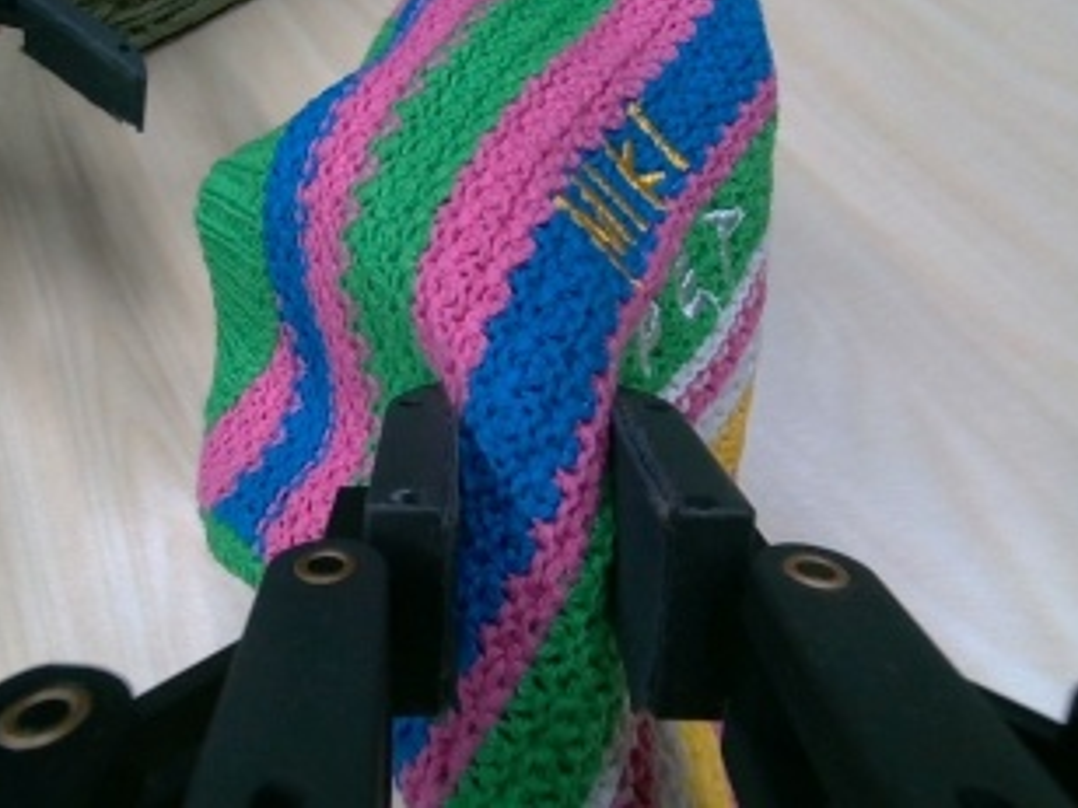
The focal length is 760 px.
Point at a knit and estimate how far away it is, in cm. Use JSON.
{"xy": [484, 229], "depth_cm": 10.1}
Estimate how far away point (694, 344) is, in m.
0.120
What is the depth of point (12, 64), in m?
0.335
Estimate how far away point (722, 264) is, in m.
0.120
